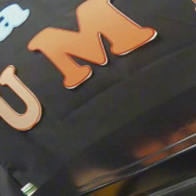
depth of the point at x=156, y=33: 719 mm.
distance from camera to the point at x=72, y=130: 941 mm.
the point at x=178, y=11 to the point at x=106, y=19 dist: 262 mm.
